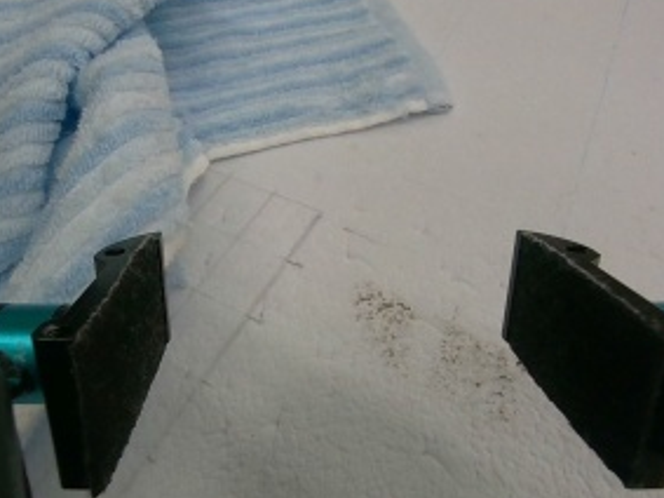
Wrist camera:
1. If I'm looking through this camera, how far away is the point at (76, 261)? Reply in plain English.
5.3 inches from the camera.
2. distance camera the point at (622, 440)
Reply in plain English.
It's about 3.0 inches away.
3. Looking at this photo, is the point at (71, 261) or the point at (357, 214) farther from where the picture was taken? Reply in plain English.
I think the point at (357, 214).
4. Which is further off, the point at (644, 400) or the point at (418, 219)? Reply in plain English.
The point at (418, 219) is the farther one.
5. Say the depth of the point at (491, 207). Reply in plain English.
The camera is 7.2 inches from the point at (491, 207).
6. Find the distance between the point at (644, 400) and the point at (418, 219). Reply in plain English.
Estimated: 4.4 inches.
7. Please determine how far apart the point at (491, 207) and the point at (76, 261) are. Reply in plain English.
The distance is about 5.3 inches.
